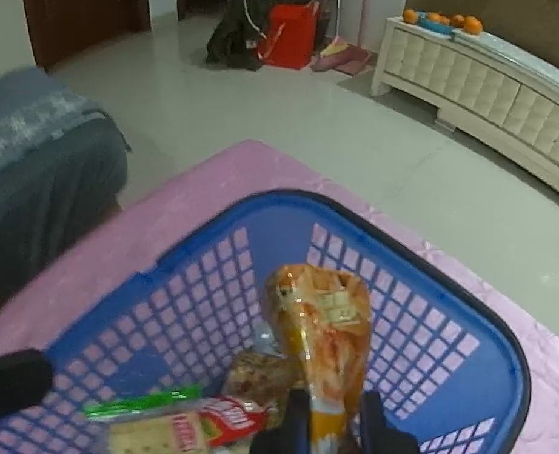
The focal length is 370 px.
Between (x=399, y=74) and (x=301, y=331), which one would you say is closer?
(x=301, y=331)

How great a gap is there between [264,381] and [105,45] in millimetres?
2738

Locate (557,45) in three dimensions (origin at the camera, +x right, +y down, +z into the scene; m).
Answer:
(1.042, -0.820, 1.061)

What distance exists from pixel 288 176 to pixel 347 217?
0.226 metres

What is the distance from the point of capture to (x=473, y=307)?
0.152 metres

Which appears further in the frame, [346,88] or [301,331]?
[346,88]

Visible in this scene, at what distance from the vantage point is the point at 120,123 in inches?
53.59

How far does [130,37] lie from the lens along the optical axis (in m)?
2.262

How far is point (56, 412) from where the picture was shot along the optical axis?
0.481 ft

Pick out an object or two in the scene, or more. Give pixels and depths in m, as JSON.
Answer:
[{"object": "cracker pack", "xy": [153, 452], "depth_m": 0.153}, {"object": "orange snack packet", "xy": [328, 331], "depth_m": 0.113}, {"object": "blue plastic basket", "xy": [516, 373], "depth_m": 0.129}]

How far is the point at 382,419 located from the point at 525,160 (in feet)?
4.540

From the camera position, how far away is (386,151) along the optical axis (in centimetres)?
120.3

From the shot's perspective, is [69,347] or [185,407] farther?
[185,407]

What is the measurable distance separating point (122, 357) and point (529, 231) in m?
1.167

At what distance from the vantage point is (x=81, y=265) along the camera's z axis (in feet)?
1.063

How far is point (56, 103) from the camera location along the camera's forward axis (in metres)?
0.603

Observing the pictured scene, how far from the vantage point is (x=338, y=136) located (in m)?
1.251

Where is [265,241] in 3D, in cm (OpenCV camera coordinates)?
(-0.8, 0.8, 21.5)
